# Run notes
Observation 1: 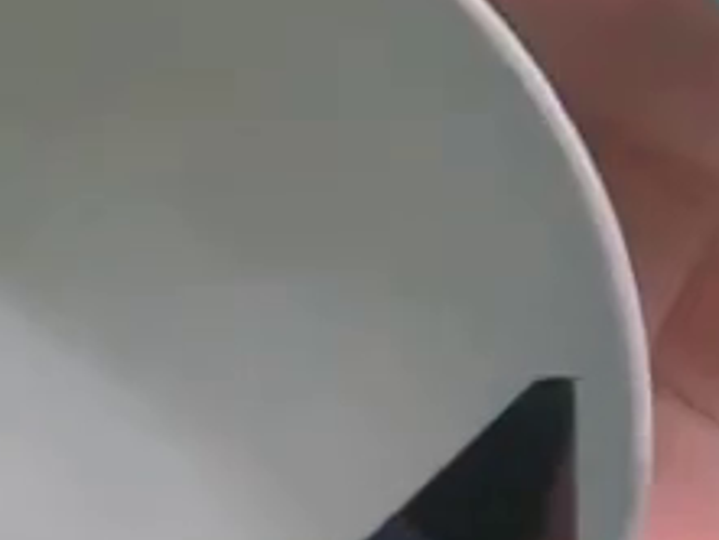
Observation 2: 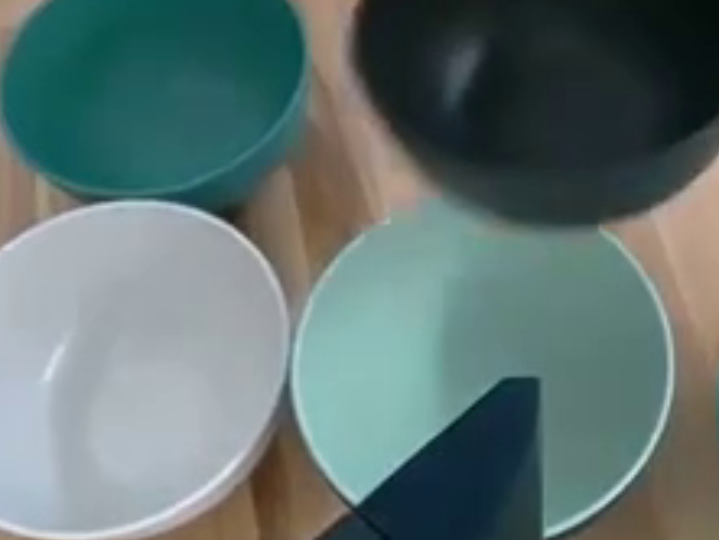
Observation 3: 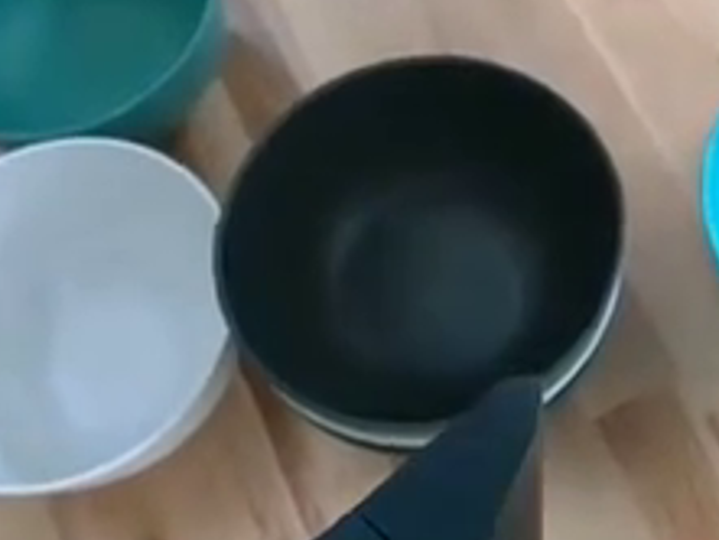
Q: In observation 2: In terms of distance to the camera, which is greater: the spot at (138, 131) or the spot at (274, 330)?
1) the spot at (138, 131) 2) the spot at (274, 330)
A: 1
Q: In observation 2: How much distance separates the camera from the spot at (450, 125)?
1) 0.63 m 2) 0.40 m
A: 2
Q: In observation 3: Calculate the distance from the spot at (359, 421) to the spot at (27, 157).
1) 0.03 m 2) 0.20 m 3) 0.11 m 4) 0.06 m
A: 2
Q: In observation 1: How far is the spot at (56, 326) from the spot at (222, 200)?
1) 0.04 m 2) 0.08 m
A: 1
